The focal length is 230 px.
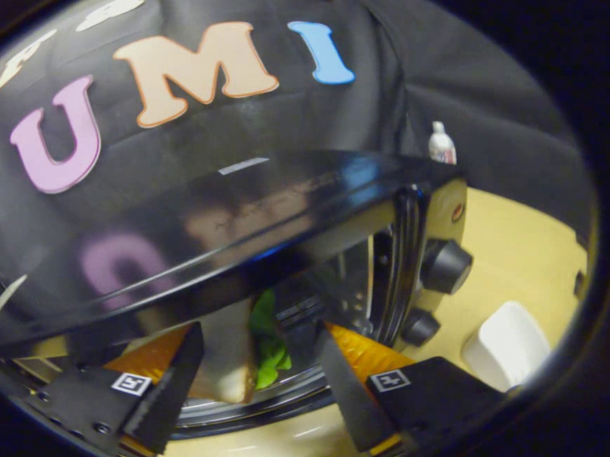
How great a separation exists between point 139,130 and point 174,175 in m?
0.150

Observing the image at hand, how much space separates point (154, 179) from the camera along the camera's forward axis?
418 mm

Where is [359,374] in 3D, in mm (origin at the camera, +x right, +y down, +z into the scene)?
(27, 70, 77)

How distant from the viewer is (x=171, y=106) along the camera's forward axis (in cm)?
36.6

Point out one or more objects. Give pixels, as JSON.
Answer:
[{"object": "light wooden tabletop", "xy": [517, 255]}, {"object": "toaster oven", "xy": [231, 214]}, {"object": "sandwich", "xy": [237, 353]}, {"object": "white rectangular dish", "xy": [507, 343]}]

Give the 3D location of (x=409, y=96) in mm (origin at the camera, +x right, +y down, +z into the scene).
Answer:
(446, -595, 693)

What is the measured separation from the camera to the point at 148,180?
1.353ft

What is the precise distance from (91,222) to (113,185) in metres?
0.123

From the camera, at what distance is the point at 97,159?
0.328 m

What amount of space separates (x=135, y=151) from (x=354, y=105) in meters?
0.609

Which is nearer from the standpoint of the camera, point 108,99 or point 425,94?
point 108,99

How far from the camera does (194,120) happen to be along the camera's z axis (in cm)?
41.0

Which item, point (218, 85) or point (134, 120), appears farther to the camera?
point (218, 85)

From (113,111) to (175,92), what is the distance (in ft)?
0.495

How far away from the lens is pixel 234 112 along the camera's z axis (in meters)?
0.448

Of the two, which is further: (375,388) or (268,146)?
(268,146)

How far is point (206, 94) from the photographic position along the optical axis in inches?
15.53

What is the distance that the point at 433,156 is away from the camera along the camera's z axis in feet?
1.469
